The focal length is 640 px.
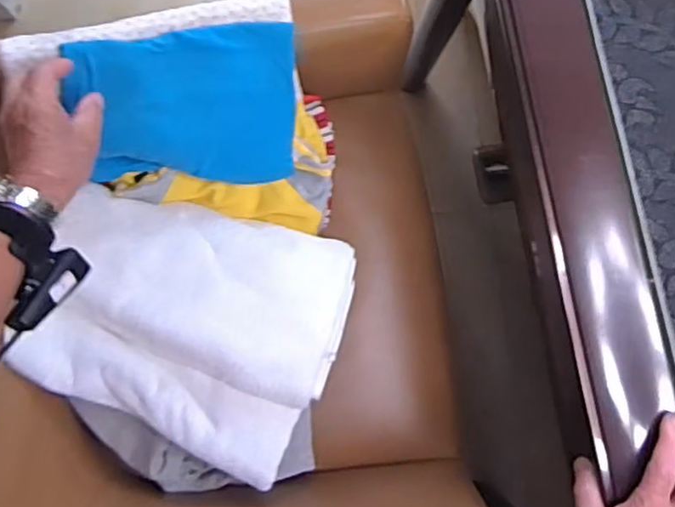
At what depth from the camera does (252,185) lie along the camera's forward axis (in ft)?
2.794

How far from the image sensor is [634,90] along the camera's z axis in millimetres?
637

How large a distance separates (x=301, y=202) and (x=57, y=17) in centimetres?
95.9

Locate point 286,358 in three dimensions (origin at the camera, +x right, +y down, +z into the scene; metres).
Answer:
(-0.057, 0.112, 0.755)

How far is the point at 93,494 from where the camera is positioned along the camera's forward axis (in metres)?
0.773

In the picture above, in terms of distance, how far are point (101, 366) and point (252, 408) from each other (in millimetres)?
181

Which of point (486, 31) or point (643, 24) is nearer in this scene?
point (643, 24)

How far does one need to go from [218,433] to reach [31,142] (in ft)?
1.321

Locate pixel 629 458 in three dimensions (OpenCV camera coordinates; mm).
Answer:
(261, 176, 608)

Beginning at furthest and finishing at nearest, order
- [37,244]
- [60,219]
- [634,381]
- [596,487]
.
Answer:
[60,219]
[634,381]
[596,487]
[37,244]

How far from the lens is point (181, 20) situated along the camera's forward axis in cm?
68.8

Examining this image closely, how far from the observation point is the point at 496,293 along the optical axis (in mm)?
1382

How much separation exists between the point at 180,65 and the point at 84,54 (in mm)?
106

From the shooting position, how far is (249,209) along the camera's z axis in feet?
2.818

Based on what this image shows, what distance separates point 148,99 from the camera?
2.315ft

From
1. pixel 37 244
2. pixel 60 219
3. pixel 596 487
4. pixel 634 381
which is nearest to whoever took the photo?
pixel 37 244

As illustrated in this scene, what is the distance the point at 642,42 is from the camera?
0.643 m

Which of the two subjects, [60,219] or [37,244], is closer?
[37,244]

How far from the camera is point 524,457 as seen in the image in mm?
1320

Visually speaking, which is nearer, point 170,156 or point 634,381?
point 634,381

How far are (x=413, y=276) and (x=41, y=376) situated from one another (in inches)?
19.95

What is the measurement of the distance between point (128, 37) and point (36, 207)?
0.258m

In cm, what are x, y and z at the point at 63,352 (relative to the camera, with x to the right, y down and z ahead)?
(-30.6, 10.4, 75.1)
